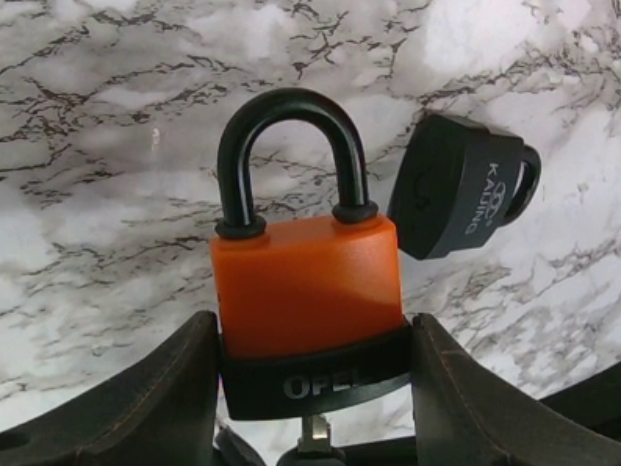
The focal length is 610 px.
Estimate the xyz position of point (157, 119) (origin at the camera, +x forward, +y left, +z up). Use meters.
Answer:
(0.179, 0.044, 0.032)

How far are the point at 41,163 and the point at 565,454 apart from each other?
14.7 centimetres

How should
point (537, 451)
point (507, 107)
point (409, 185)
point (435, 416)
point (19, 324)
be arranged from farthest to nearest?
point (507, 107)
point (409, 185)
point (19, 324)
point (435, 416)
point (537, 451)

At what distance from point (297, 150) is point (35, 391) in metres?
0.115

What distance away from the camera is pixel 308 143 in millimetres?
216

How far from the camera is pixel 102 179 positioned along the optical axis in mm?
177

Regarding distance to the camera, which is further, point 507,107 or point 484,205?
point 507,107

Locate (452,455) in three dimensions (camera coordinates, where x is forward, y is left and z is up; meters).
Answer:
(0.084, -0.020, -0.031)

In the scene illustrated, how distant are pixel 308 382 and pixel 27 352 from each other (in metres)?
0.098

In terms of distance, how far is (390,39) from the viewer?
8.55 inches

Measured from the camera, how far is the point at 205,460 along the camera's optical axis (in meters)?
0.120

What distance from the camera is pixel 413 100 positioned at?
9.36 inches

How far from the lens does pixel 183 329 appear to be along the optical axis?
0.133 meters

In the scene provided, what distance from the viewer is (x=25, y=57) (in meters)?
0.152

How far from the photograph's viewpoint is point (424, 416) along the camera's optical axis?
112 millimetres

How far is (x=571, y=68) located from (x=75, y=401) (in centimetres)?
27.7

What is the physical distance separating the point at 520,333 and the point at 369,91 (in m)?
0.234

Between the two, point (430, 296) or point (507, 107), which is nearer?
point (507, 107)

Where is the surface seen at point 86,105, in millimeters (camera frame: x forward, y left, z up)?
(166, 59, 34)

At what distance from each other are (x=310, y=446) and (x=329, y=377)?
3.8cm

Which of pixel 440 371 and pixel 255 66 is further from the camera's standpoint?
pixel 255 66

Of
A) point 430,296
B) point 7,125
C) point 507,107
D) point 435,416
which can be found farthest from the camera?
point 430,296

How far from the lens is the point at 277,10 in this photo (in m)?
0.186
